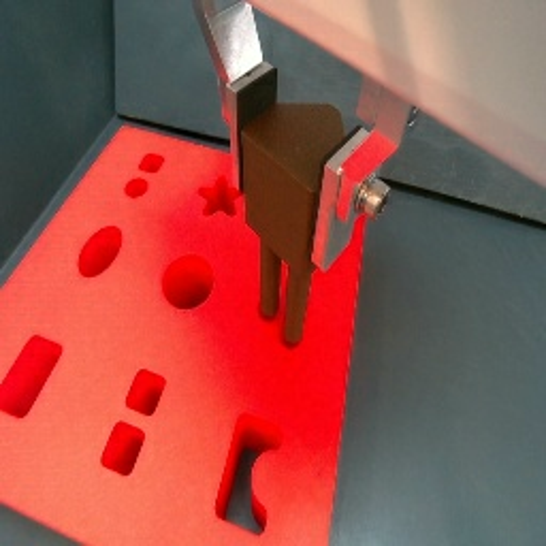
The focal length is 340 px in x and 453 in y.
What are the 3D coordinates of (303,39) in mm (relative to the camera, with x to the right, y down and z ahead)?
(39, -186, 349)

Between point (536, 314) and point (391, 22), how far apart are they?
31.0cm

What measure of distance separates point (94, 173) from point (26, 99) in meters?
0.094

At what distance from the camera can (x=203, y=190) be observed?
0.907 ft

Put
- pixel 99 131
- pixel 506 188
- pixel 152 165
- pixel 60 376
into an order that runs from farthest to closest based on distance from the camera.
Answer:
pixel 99 131 → pixel 506 188 → pixel 152 165 → pixel 60 376

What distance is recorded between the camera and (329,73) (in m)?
0.348

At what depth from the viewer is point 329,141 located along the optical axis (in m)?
0.131

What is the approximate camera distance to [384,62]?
70mm

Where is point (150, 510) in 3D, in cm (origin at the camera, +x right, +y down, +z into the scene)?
(-5.8, 8.8, 16.4)

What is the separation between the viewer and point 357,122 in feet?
1.151

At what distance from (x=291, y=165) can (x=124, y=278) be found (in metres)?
0.154

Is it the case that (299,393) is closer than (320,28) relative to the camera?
No

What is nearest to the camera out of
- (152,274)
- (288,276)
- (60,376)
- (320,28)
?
(320,28)

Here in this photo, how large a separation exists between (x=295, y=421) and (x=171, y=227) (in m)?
0.141

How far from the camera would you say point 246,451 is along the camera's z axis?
221 mm

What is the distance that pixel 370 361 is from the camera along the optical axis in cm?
26.2

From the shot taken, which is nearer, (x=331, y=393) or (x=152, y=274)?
(x=331, y=393)

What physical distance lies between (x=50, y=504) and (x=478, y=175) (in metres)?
0.395

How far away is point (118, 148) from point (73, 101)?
10.1cm

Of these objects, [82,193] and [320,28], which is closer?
[320,28]

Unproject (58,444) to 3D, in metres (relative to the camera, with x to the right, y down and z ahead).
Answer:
(-0.112, 0.068, 0.177)

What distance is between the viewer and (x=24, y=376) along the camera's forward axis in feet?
0.677

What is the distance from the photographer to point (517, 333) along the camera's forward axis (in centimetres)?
27.7
